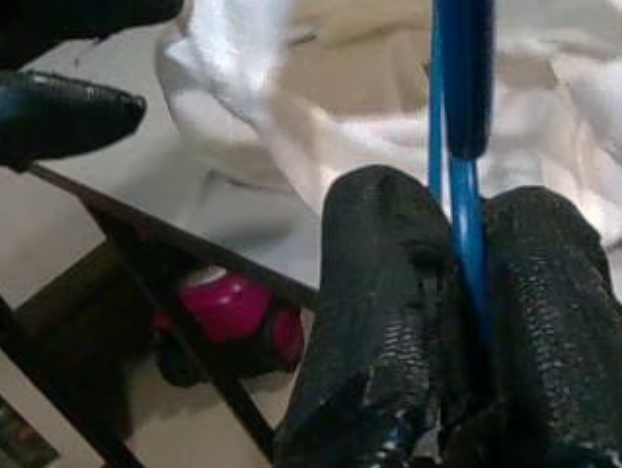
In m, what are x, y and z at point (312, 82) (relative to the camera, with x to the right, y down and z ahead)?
(0.001, -0.054, 0.279)

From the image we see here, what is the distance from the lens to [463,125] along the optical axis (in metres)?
0.07

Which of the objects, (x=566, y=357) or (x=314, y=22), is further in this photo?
(x=314, y=22)

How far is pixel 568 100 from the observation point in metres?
0.24

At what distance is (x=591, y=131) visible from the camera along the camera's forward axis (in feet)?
0.77

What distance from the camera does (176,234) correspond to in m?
0.37

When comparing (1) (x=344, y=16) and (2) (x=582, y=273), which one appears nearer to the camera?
(2) (x=582, y=273)

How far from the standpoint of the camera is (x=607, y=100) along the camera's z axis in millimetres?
221

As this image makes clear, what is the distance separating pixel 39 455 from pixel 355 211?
1.25 m

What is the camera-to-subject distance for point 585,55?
241 mm

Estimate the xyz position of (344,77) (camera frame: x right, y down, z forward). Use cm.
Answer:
(1.3, -5.7, 28.3)

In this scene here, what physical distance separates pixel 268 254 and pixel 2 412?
0.99m

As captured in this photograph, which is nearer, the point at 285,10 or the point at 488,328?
the point at 488,328

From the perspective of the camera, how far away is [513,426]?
0.06 meters

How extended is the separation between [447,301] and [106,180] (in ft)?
1.32

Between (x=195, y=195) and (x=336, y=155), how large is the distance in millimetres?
127

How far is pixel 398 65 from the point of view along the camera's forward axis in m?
0.29

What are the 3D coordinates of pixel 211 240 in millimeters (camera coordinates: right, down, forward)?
(-41, 3, 344)

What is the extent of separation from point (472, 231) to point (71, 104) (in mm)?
173

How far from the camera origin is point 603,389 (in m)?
0.06
